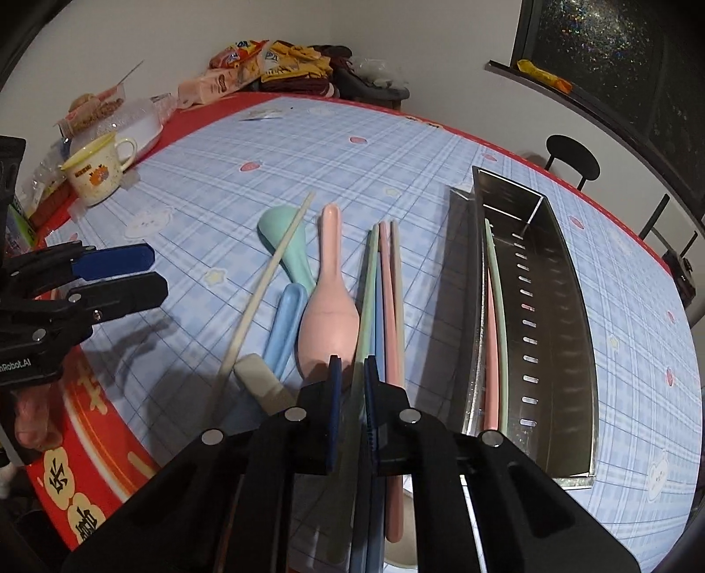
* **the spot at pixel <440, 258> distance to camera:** 216 mm.
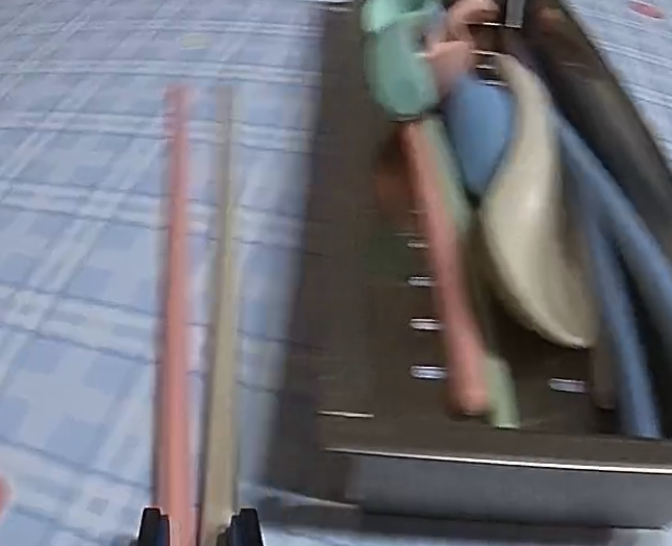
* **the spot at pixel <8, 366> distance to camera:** 162 mm.
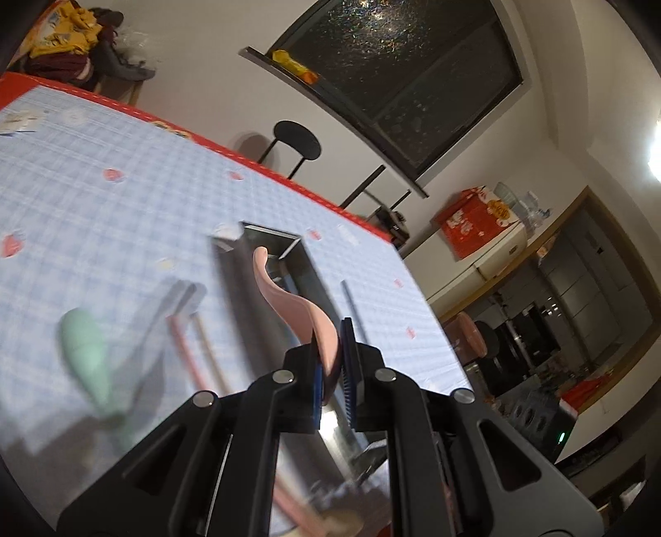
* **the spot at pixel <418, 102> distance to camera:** 1325 mm.
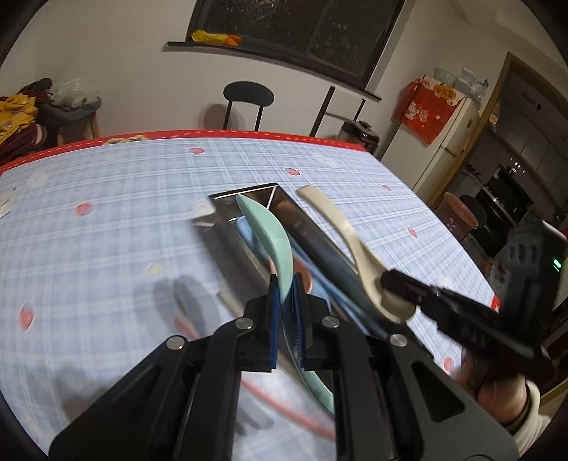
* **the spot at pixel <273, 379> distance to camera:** 153 mm.
